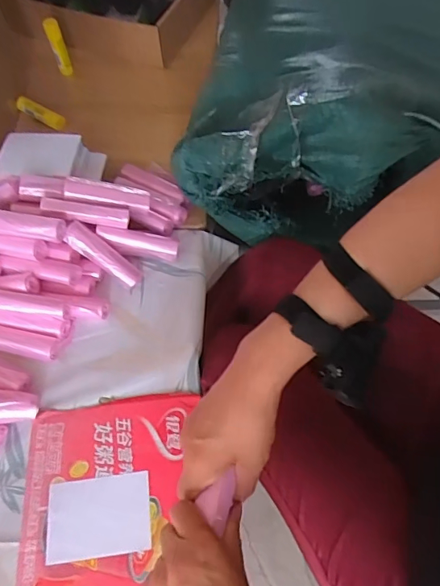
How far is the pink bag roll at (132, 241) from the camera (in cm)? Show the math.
Edges: (96, 233), (178, 245)
Physical span: about 11.9 cm
Apparent span = sqrt((178 - 96)^2 + (245 - 233)^2) = 83 px
Focal length: about 460 px
Distance from the camera = focal length * physical span / apparent span = 460 * 11.9 / 83 = 66.0 cm
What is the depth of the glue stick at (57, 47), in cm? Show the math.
Edges: (47, 17), (70, 76)
Physical span: about 11.7 cm
Apparent span = sqrt((70 - 47)^2 + (76 - 17)^2) = 63 px
Distance from the camera = focal length * physical span / apparent span = 460 * 11.7 / 63 = 85.4 cm
